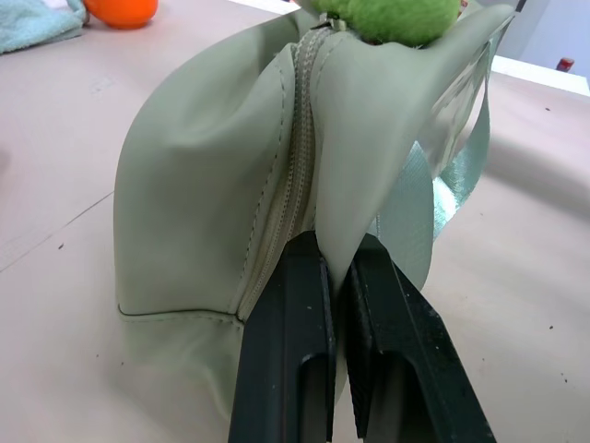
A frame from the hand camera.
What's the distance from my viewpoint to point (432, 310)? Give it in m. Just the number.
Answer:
0.066
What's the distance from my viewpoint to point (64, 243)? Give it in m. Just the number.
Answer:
0.230
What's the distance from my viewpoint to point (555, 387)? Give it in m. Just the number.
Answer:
0.194
